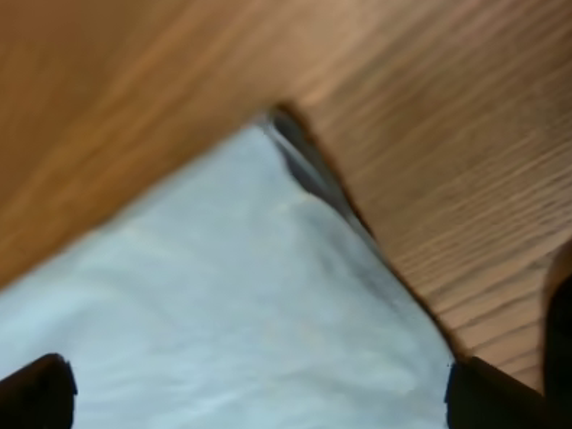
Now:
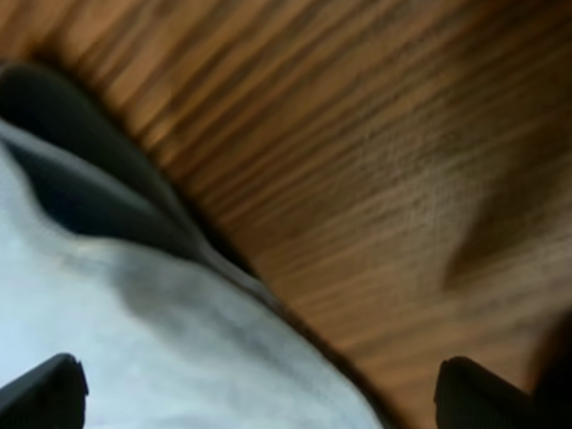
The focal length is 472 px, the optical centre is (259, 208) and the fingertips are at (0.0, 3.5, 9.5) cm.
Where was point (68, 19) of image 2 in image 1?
[303, 92]
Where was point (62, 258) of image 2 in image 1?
[285, 209]
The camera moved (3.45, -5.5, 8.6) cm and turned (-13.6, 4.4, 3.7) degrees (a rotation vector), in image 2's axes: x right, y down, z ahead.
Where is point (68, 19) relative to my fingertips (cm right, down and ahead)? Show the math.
In image 1: (303, 92)
Lens distortion: small
With the camera's turn undone = (303, 92) rotated by (13.6, -4.4, -3.7) degrees = (257, -38)
Parallax in x = 257 - 68 = 189 px
Pixels from centre = 257 - 259 = -2 px
Depth = (focal length * move right - pixels from centre * move ahead) / parallax = (472 * 3.45 - (-2) * 8.6) / 189 = (1628.4 - (-17.2)) / 189 = 1645.6 / 189 = 8.7 cm
Right of the camera = (x - centre x) * depth / focal length = (68 - 259) * 8.7 / 472 = -3.5 cm
Down from the camera = (y - centre y) * depth / focal length = (19 - 208) * 8.7 / 472 = -3.5 cm
From the fingertips = (right, down, depth) - fingertips = (-3.5, -3.5, 8.7) - (0.0, 3.5, 9.5) = (-3.5, -7.0, -0.8) cm
Would the fingertips close on that exact spot? no
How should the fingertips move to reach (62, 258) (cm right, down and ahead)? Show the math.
In image 1: (285, 209)
Lens distortion: small
With the camera's turn undone = (285, 209) rotated by (13.6, -4.4, -3.7) degrees = (245, 94)
Parallax in x = 245 - 62 = 183 px
Pixels from centre = 245 - 259 = -14 px
Depth = (focal length * move right - pixels from centre * move ahead) / parallax = (472 * 3.45 - (-14) * 8.6) / 183 = (1628.4 - (-120.4)) / 183 = 1748.8 / 183 = 9.6 cm
Right of the camera = (x - centre x) * depth / focal length = (62 - 259) * 9.6 / 472 = -4.0 cm
Down from the camera = (y - centre y) * depth / focal length = (258 - 208) * 9.6 / 472 = 1.0 cm
From the fingertips = (right, down, depth) - fingertips = (-4.0, 1.0, 9.6) - (0.0, 3.5, 9.5) = (-4.0, -2.5, 0.1) cm
Would the fingertips close on that exact spot? no
